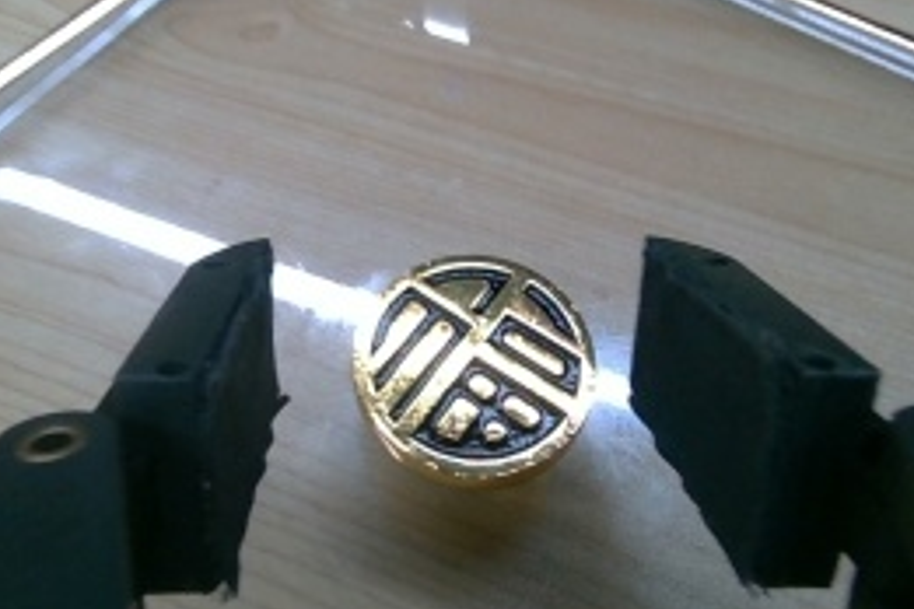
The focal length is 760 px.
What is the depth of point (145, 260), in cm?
14.6
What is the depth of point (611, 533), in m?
0.12
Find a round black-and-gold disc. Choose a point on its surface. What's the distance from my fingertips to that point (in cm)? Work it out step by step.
Where the fingertips would meet: pixel (451, 285), depth ≈ 11.2 cm
Round black-and-gold disc: pixel (471, 365), depth ≈ 10.2 cm
Ahead = object depth − fingertip depth = 10.2 − 11.2 = -1.0 cm
Right of the fingertips ≈ 0.2 cm
Down from the fingertips ≈ 1.0 cm
Straight-line distance = √(ahead² + right² + down²) = √((-1.0)² + 0.2² + 1.0²) = 1.4 cm
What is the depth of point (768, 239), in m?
0.14
